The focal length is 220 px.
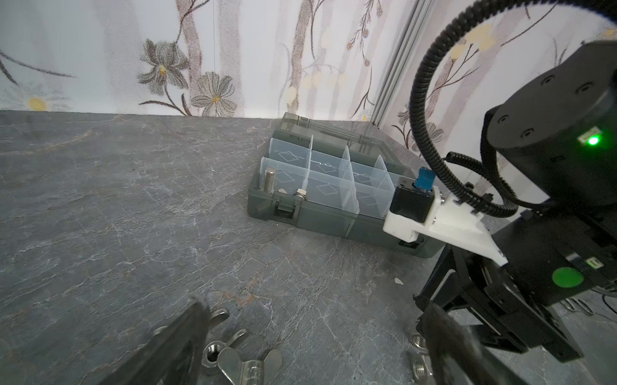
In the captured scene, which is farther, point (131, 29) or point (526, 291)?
point (131, 29)

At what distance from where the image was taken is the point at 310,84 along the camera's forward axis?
628mm

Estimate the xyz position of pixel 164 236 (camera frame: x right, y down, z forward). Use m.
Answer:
(-0.168, 0.049, 0.241)

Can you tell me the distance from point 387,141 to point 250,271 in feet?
1.924

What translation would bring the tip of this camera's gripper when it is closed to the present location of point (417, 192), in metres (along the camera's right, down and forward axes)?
(0.084, -0.049, 0.081)

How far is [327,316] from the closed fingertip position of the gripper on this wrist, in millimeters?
151

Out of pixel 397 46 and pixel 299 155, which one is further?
pixel 397 46

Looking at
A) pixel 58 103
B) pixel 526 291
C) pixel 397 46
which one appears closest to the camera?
pixel 526 291

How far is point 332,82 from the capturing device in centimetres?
66.5

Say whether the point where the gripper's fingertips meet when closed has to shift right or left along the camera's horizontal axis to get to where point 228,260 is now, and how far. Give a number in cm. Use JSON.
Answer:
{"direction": "left", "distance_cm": 9.6}

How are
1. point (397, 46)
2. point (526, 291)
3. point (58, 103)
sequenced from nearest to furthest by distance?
point (526, 291) < point (58, 103) < point (397, 46)

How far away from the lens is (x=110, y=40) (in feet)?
1.204

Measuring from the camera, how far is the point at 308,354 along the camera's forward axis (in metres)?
0.197

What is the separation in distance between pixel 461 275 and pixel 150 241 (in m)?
0.301

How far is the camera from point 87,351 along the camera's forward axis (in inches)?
6.24

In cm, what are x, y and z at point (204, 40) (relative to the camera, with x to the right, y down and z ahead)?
(-22.4, -28.5, 43.9)

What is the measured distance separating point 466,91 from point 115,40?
0.821m

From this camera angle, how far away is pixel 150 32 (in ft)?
1.279

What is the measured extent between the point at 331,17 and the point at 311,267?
0.591m

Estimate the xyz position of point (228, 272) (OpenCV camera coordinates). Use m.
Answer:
(-0.091, 0.083, 0.232)

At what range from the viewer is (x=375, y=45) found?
684 mm

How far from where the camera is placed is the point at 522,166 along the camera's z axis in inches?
5.04

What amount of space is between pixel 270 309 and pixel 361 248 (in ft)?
0.493

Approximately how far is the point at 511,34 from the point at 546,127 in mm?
649

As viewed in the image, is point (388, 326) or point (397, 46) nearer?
point (388, 326)

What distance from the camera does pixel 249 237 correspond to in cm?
27.2

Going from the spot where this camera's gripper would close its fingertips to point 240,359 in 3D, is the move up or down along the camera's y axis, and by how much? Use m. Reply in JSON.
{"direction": "down", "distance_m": 0.076}
